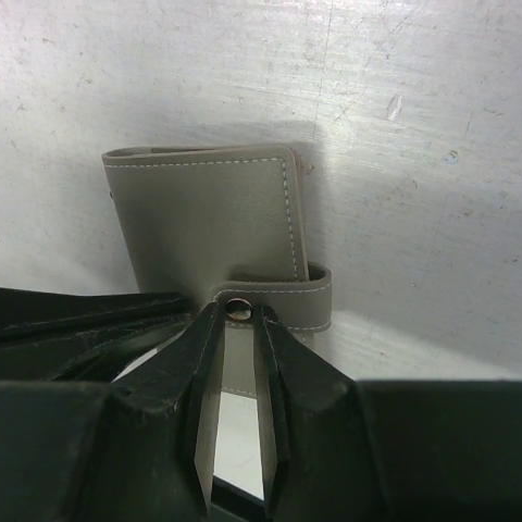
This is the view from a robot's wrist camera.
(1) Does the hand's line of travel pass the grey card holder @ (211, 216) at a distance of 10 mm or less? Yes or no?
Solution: No
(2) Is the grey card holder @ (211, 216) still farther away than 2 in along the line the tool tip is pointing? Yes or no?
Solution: No
